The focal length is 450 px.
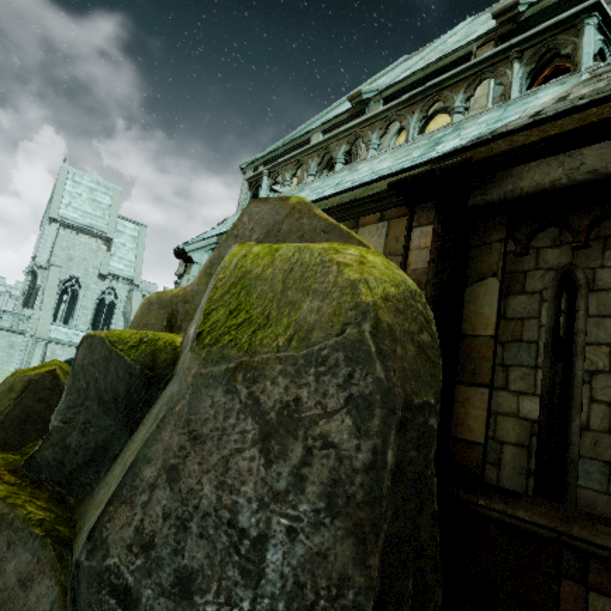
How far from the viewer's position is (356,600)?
92.3 inches

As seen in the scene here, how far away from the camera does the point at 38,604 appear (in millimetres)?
2619

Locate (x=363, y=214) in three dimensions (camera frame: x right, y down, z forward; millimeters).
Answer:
(949, -1535, 7707)

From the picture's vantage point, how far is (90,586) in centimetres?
254

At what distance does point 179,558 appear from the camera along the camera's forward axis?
2.49 meters

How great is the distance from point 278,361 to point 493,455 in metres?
3.68

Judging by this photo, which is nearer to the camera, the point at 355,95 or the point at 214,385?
the point at 214,385

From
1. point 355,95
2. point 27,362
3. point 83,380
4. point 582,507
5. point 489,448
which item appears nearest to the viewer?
point 83,380

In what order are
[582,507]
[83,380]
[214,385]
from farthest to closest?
[582,507], [83,380], [214,385]

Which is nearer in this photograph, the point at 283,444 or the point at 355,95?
the point at 283,444

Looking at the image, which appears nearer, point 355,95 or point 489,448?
point 489,448

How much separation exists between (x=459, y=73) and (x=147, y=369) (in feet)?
25.6

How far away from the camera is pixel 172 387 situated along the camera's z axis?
3047 millimetres

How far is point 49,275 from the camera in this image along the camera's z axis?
110 feet

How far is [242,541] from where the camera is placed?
245 centimetres

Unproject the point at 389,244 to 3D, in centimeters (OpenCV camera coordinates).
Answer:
(128, -97, 725)

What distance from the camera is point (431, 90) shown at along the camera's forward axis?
8.75 m

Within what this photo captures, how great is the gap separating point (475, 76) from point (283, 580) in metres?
8.41

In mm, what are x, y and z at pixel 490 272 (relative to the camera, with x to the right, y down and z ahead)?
(2252, -414, 5833)

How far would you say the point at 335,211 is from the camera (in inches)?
320

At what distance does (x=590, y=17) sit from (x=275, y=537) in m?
8.03

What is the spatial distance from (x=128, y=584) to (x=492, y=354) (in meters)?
4.50

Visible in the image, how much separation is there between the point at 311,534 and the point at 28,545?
1.95 metres
